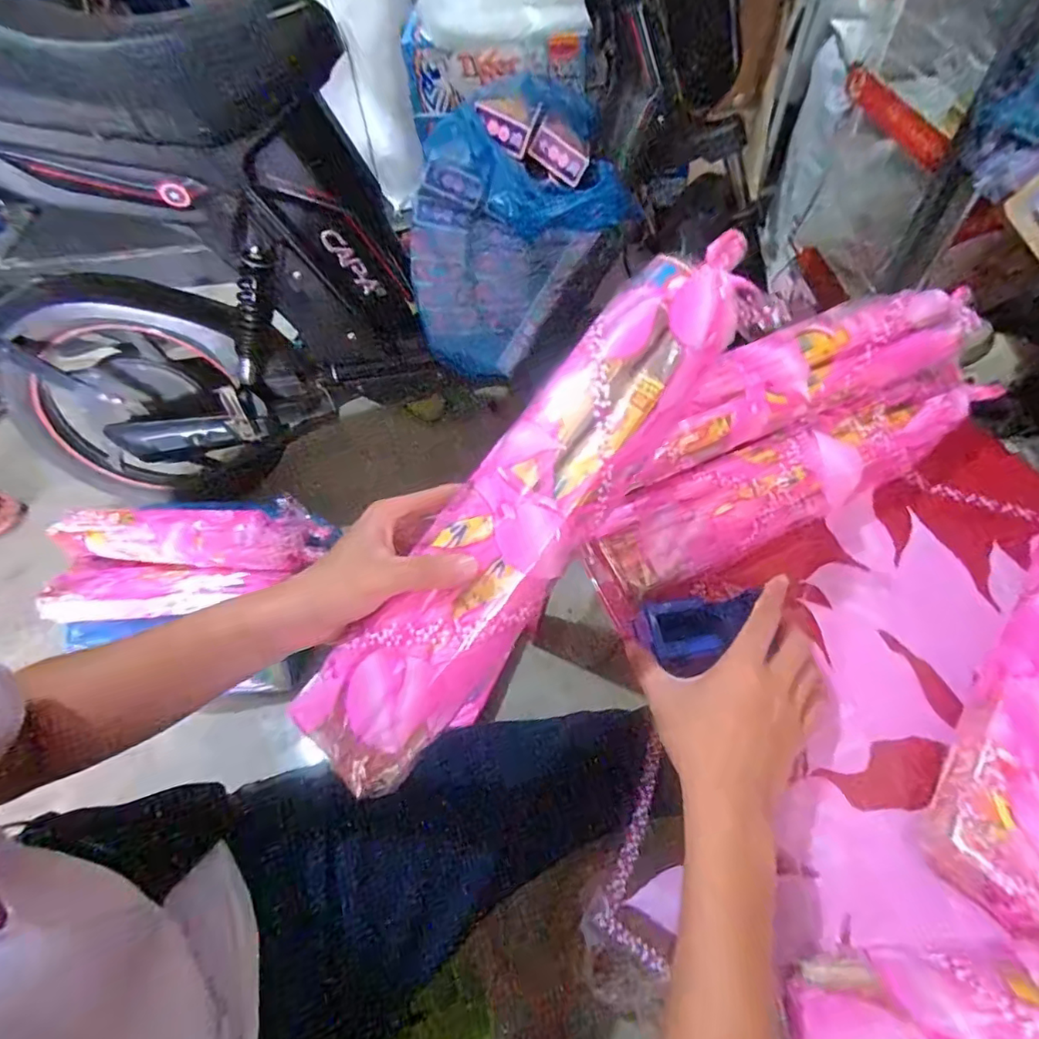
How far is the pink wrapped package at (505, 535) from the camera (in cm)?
35.9
